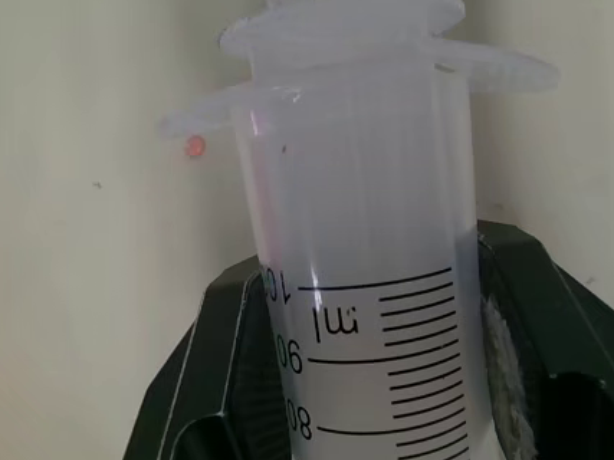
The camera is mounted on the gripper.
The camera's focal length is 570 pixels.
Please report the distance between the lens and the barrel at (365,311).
3in
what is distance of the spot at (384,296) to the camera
3in
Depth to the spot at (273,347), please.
3in
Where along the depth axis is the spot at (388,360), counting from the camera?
3in
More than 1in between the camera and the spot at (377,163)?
Yes
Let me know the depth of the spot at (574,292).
3in
